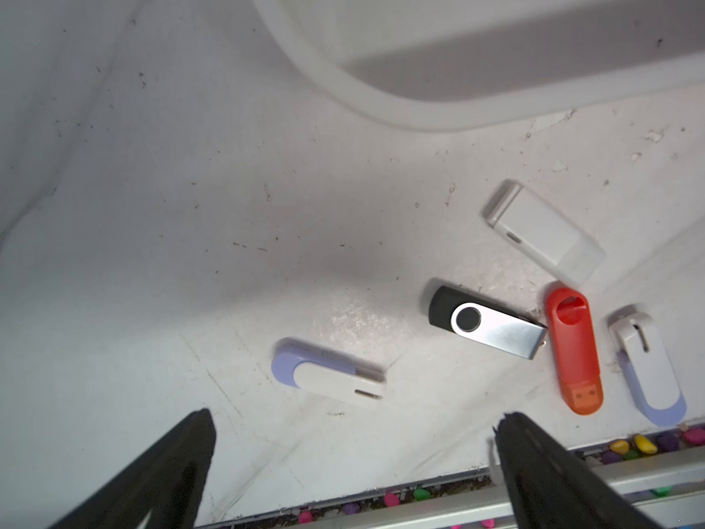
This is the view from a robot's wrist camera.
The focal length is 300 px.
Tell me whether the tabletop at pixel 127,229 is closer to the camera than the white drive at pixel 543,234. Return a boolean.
false
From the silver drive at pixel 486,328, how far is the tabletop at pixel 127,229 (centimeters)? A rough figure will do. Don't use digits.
eighteen centimetres
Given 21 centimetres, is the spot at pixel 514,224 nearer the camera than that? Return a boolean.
true
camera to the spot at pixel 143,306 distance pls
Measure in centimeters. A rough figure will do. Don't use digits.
sixteen centimetres
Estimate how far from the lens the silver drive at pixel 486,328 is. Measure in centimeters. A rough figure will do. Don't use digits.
fourteen centimetres
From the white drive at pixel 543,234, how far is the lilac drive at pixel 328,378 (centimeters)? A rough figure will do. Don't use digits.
twelve centimetres
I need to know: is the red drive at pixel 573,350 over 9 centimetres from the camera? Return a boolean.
true
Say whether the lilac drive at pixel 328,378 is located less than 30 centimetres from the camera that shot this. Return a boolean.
true
